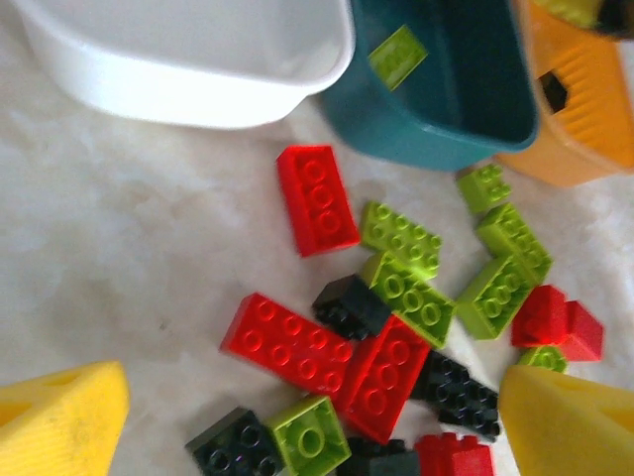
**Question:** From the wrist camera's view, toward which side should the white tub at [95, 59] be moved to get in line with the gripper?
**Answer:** right

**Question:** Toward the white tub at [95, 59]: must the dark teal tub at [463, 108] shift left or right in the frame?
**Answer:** left

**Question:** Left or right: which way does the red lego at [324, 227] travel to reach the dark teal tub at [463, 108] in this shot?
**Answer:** right

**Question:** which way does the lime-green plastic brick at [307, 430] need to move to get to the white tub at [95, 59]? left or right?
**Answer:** left

